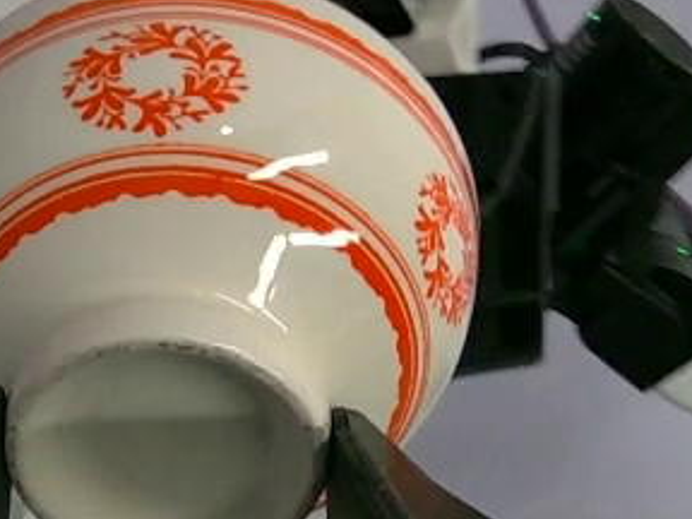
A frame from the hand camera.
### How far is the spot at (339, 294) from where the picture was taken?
0.138 m

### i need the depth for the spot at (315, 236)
0.135 m

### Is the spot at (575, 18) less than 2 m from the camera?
yes

